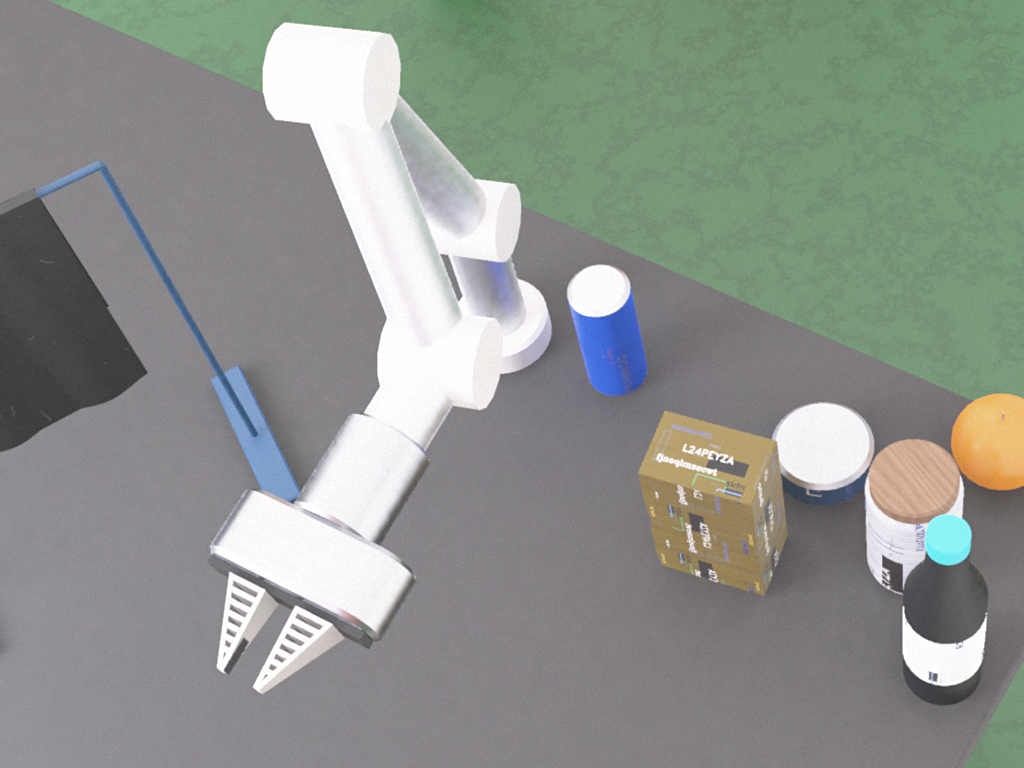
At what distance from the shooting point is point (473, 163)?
2603mm

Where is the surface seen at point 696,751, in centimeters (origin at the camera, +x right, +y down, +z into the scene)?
(14.5, 28.8, 145.8)

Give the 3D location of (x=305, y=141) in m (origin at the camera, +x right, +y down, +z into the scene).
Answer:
(-0.208, -0.244, 1.870)

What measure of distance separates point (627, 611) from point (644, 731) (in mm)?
106

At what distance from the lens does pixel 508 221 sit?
5.055 feet

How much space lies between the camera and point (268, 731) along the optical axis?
1531 mm

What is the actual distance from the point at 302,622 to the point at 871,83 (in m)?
1.56

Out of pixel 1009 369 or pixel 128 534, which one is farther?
pixel 1009 369

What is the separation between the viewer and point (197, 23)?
9.341 ft

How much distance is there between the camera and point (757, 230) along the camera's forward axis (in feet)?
8.06

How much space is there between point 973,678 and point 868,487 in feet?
0.55

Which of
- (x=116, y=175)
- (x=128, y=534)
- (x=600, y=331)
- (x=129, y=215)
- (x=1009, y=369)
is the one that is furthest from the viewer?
(x=1009, y=369)

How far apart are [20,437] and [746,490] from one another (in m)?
0.59

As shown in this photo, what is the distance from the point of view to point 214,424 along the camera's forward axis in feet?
5.59

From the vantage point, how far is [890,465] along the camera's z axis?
1.41 metres

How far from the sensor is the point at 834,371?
162.0 centimetres

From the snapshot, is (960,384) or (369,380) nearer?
(369,380)
